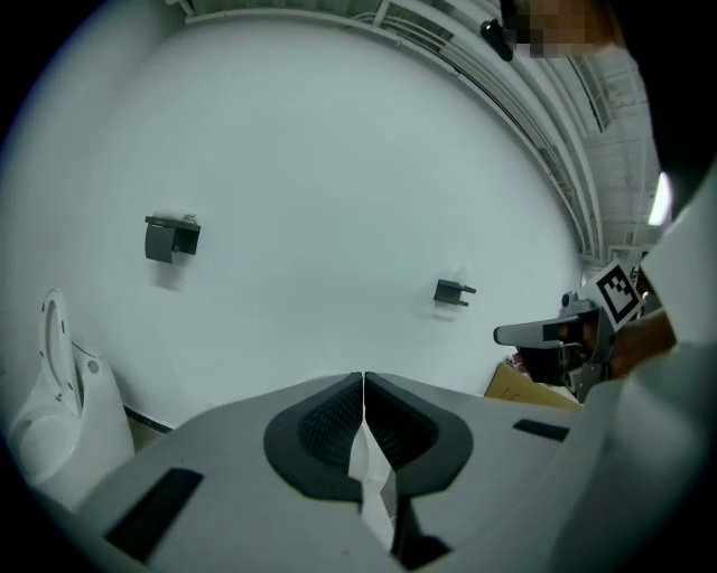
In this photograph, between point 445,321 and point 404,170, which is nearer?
point 404,170

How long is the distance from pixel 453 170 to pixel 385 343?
883 millimetres

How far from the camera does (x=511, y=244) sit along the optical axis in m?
0.878

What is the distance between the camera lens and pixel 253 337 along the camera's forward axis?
1.761 ft

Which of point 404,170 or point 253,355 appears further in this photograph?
point 404,170

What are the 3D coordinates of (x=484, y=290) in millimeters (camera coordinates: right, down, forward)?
(700, 11, 843)

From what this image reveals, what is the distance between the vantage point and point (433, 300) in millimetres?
739

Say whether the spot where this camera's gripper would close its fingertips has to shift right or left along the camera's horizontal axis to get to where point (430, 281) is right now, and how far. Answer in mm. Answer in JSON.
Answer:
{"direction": "right", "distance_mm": 298}

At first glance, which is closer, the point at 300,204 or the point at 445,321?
the point at 300,204

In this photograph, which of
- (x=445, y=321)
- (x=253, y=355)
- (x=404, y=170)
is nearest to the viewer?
(x=253, y=355)

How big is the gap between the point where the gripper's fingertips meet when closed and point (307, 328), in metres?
0.532

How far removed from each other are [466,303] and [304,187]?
824mm

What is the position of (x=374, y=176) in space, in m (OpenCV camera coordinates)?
(0.050, -0.429, 0.575)

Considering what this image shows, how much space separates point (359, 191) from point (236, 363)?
31.02 inches

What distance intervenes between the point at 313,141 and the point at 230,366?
0.896 metres

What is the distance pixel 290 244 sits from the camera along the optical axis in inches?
20.96

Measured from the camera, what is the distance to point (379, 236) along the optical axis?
619mm

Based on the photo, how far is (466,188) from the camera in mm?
710

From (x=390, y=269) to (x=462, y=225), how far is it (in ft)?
1.477

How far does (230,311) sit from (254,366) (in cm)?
22.8

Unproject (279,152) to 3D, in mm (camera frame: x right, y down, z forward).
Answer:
(-286, -476, 464)

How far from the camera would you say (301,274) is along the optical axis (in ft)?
1.835

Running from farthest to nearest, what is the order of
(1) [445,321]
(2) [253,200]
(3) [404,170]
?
(1) [445,321]
(3) [404,170]
(2) [253,200]

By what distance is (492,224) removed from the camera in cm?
79.7

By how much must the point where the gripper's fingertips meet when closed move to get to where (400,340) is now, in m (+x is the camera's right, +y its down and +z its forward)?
(0.164, 0.178, 0.610)

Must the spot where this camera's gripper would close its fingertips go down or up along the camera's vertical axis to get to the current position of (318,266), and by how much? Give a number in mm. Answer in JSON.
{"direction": "up", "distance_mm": 128}

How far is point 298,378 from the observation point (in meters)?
0.605
